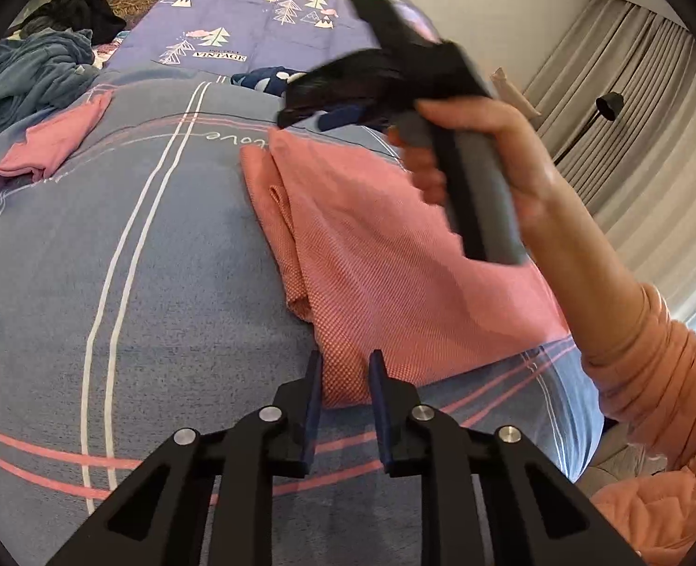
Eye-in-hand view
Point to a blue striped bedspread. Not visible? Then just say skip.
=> (x=119, y=273)
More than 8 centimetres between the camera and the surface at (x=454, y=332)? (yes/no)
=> Yes
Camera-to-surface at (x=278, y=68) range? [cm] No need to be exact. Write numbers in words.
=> Fifty centimetres
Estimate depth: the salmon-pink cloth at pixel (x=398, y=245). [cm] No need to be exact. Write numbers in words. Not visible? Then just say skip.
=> Twenty-one centimetres
